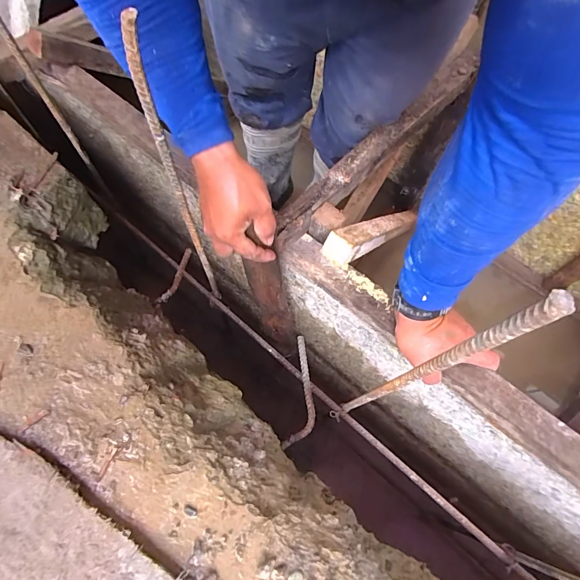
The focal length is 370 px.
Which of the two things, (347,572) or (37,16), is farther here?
(37,16)

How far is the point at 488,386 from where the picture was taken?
0.48 metres

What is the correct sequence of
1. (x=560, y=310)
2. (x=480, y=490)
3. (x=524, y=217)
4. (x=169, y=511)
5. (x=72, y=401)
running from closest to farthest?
(x=560, y=310)
(x=524, y=217)
(x=169, y=511)
(x=72, y=401)
(x=480, y=490)

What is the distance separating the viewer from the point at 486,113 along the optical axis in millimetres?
280

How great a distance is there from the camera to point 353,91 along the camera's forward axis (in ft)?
1.87

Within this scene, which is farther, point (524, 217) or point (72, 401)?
point (72, 401)

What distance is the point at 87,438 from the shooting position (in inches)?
14.88

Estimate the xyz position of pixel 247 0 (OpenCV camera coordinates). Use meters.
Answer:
(-0.063, -0.435, 0.552)

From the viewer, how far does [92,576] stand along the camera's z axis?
1.028ft

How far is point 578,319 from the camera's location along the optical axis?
1000 mm

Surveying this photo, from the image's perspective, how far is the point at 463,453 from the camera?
630 mm

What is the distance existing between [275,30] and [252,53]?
6.3 cm

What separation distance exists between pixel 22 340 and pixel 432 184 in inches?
19.15

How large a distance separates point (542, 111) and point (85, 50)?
0.85 m

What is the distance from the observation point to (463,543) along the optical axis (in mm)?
698

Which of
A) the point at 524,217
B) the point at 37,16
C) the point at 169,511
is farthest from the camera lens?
the point at 37,16

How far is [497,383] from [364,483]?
50.2cm

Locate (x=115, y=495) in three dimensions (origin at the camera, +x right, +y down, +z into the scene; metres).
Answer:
(-0.170, 0.199, 0.357)

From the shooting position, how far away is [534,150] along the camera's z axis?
275 mm

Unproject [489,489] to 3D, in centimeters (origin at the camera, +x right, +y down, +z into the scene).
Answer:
(35.6, 35.5, 65.4)

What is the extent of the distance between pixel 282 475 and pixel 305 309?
31.9 centimetres

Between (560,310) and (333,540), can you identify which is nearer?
(560,310)

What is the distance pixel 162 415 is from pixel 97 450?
68mm
